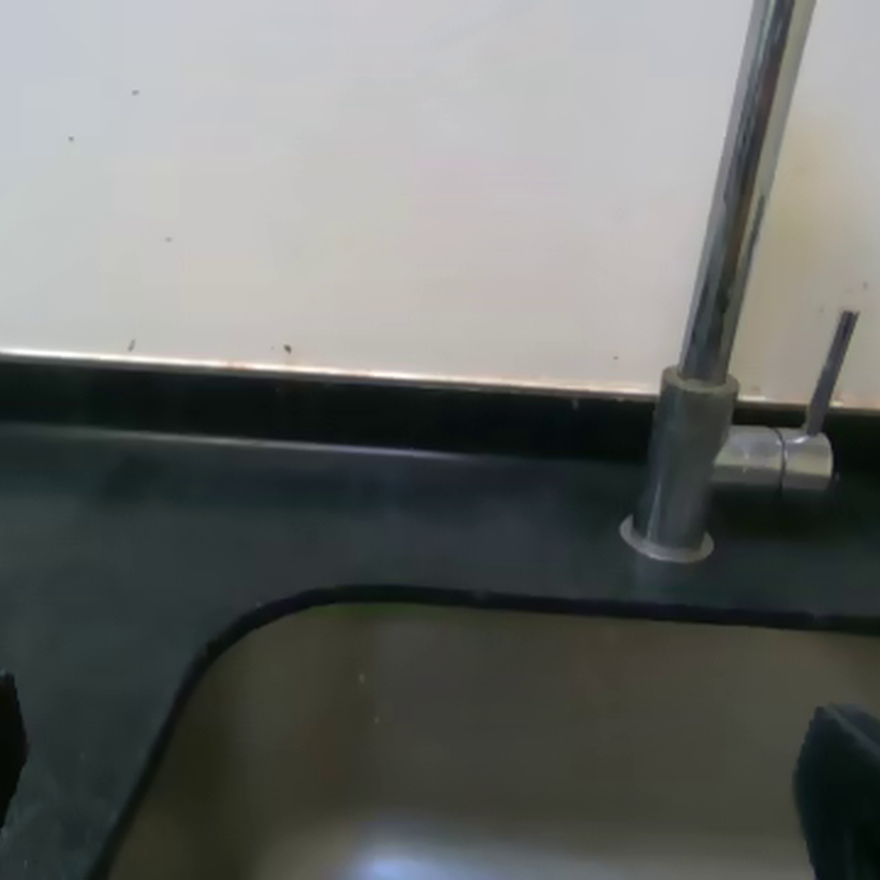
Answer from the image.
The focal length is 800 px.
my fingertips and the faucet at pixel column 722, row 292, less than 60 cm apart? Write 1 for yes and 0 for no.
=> 1
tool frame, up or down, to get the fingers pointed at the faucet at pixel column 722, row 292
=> down
